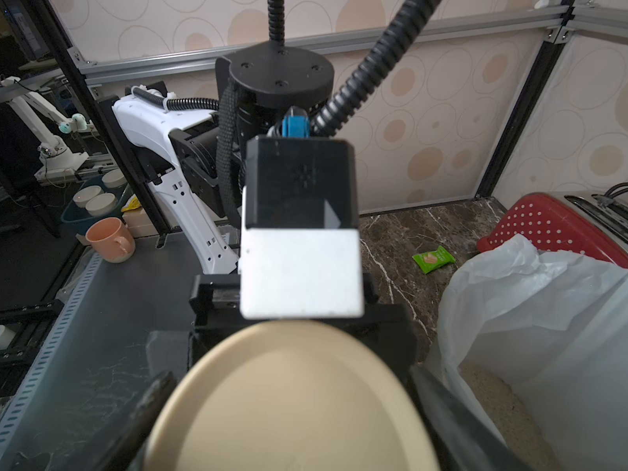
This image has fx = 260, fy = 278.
depth to the spot at pixel (x=528, y=104) - 71.4cm
measured depth of the spot at pixel (x=311, y=224) - 6.6cm
measured distance the spot at pixel (x=528, y=104) to the spot at pixel (x=174, y=381) - 92.8cm
depth at the spot at pixel (x=73, y=128) - 93.4cm
distance camera to the spot at pixel (x=500, y=186) - 85.7cm
